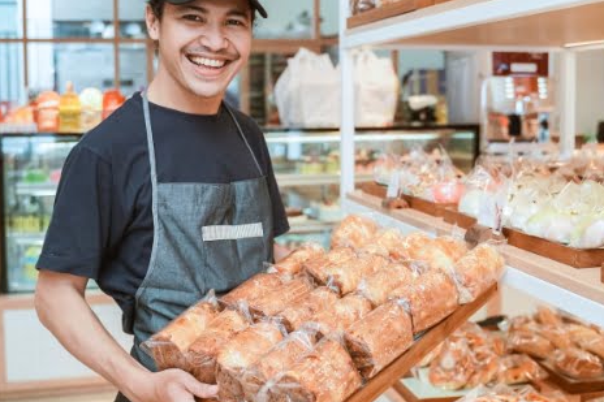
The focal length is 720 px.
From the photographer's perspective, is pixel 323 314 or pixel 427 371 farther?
pixel 427 371

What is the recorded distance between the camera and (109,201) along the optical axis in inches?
58.4

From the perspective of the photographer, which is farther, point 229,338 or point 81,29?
point 81,29

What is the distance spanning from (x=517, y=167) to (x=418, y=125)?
221cm

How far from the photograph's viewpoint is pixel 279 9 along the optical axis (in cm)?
753

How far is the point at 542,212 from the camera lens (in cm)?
140

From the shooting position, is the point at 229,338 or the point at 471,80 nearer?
the point at 229,338

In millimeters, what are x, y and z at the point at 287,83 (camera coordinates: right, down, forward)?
(-89, -697, 4247)

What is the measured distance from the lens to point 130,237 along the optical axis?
5.07 feet

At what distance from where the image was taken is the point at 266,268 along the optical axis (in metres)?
1.57

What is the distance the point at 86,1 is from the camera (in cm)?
747

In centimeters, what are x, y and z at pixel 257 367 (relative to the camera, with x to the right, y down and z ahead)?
(-7, 25, 111)

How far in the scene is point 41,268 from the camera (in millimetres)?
1376

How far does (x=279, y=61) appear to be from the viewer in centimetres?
734

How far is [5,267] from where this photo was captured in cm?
389

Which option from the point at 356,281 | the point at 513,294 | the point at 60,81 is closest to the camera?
the point at 356,281

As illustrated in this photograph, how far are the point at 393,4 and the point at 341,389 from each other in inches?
41.0

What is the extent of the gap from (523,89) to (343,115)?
6.18 feet

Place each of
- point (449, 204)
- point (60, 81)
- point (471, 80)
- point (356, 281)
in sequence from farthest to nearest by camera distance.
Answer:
point (60, 81)
point (471, 80)
point (449, 204)
point (356, 281)

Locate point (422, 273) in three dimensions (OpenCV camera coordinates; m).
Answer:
(0.23, 0.14, 1.38)

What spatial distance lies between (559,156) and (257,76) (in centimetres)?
516

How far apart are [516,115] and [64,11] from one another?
5.05 metres

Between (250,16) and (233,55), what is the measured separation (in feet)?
0.35
